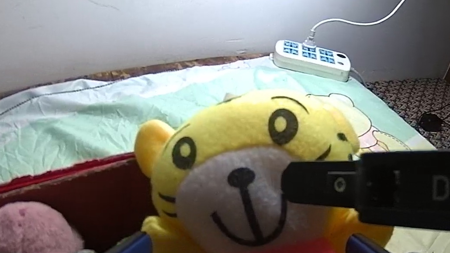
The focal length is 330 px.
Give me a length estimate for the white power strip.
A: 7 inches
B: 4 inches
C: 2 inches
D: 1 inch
A
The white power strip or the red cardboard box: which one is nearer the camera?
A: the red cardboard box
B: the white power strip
A
